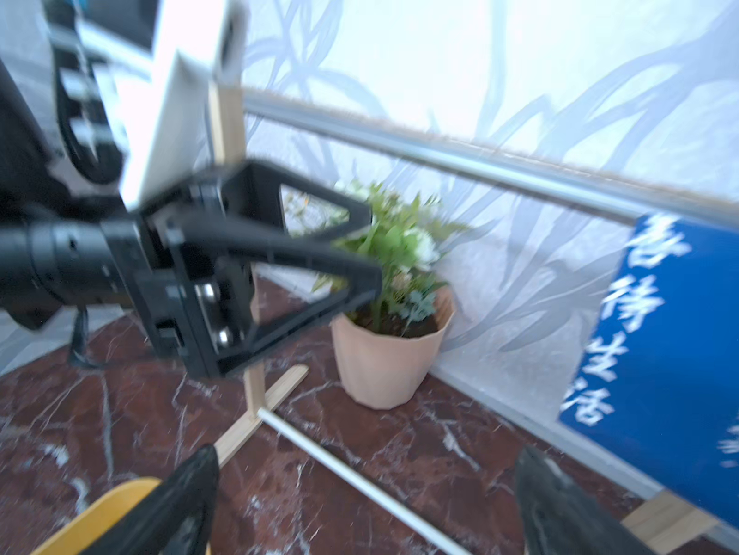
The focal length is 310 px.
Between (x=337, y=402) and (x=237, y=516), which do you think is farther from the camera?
(x=337, y=402)

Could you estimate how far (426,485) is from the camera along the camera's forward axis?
0.460 meters

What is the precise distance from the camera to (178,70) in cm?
11.7

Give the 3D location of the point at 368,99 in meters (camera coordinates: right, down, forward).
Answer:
(-0.002, -0.274, 0.517)

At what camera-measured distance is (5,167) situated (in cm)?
12.7

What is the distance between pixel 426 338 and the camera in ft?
1.428

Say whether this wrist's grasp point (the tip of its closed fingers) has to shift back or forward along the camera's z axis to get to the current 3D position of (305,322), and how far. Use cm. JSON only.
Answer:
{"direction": "forward", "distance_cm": 4.3}

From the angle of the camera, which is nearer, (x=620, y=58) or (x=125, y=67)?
(x=125, y=67)

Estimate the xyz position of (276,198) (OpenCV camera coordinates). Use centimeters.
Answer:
(-5.9, -4.7, 19.6)

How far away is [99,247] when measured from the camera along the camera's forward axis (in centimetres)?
14.0

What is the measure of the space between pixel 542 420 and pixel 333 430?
1.259 feet

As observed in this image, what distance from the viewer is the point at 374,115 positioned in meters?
0.523

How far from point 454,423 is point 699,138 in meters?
0.472

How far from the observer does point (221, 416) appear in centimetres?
50.4

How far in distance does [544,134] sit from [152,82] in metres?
0.438

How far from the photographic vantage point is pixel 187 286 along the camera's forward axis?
0.367 feet

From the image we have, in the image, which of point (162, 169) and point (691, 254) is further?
point (691, 254)

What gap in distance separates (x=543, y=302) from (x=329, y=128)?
1.464ft

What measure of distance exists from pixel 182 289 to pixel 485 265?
48.7cm

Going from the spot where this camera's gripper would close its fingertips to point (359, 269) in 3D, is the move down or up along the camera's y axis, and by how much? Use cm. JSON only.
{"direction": "up", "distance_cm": 5.4}

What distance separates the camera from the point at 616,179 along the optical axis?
0.382 metres

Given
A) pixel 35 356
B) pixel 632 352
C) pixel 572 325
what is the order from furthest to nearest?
pixel 35 356, pixel 572 325, pixel 632 352

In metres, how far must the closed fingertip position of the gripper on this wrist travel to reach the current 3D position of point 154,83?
0.143

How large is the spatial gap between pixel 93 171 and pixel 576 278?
53.4cm

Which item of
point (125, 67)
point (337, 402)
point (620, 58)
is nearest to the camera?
point (125, 67)

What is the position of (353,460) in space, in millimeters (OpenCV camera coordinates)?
(-25, 260, 474)

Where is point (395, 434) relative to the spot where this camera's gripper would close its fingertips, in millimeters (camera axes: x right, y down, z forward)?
(43, 190, 420)
